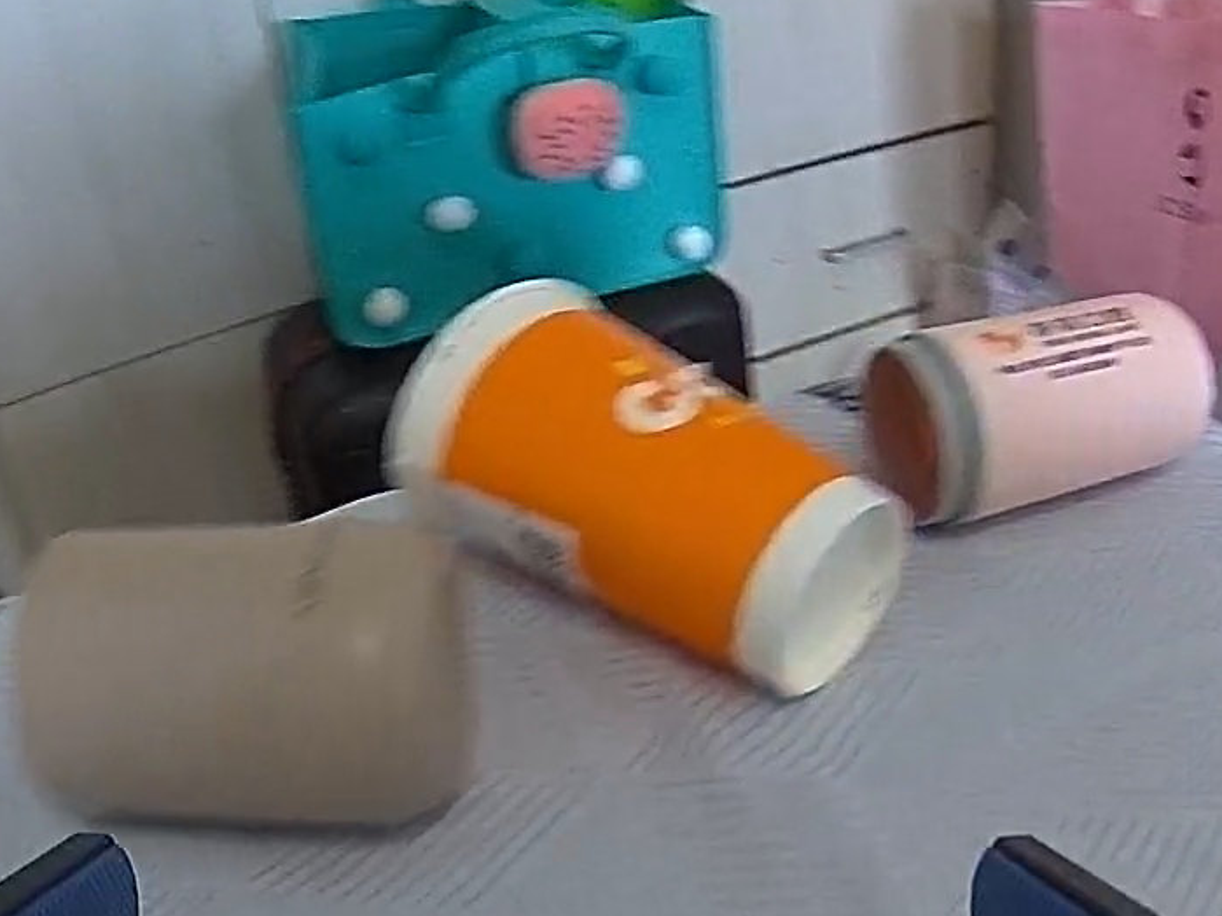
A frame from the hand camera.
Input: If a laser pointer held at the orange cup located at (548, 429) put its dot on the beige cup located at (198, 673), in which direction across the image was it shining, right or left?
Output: Left
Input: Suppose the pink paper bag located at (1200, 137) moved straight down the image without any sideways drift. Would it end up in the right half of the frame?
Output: Yes
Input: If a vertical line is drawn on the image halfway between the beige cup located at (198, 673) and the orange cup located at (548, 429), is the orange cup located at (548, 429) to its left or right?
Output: Right
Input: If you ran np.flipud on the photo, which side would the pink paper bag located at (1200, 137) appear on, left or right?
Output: Right
